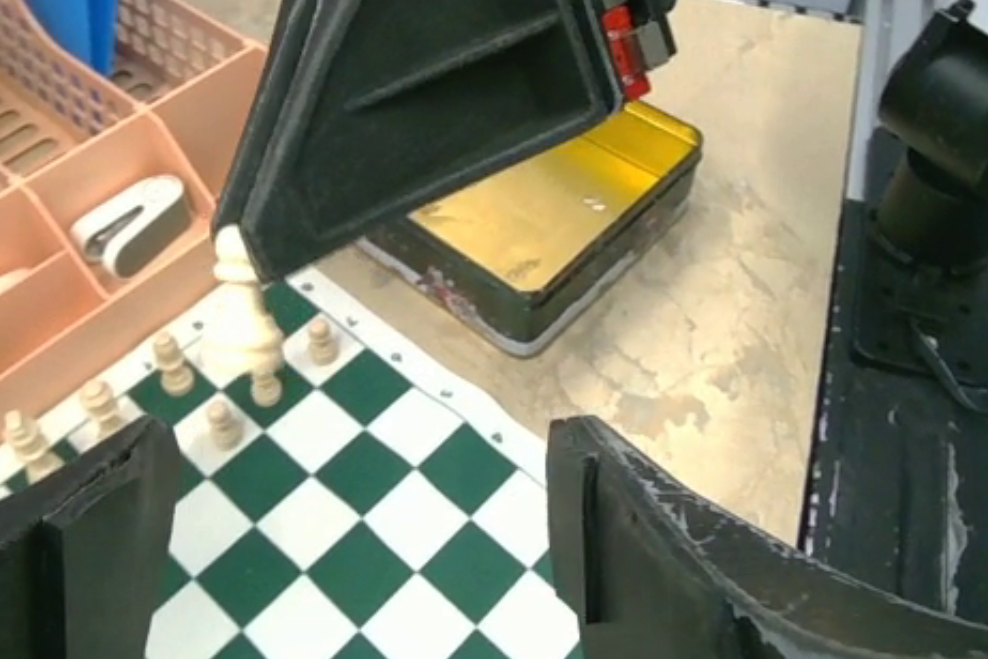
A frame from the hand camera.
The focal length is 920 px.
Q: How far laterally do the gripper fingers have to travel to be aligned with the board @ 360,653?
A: Left 0.8 in
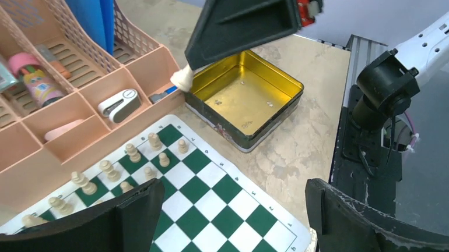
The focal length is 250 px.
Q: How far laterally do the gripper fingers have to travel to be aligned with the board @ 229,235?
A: Left 0.9 in
